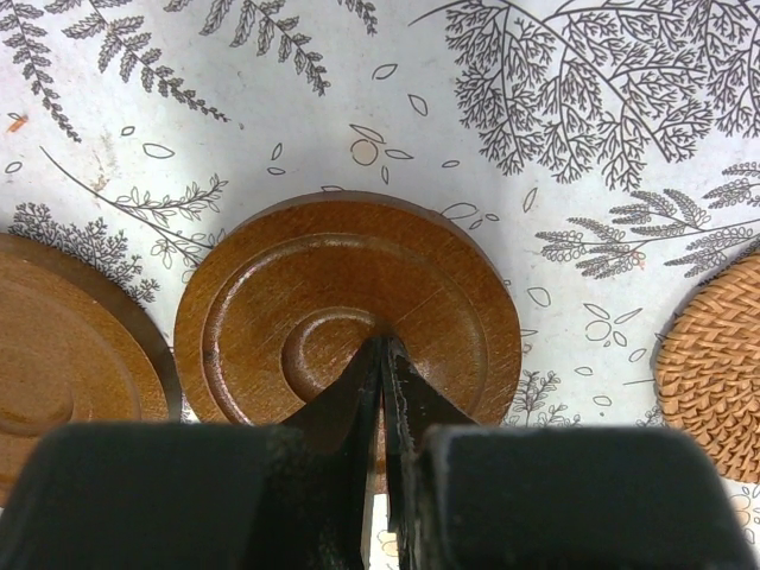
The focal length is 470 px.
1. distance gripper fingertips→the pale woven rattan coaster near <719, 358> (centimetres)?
11.0
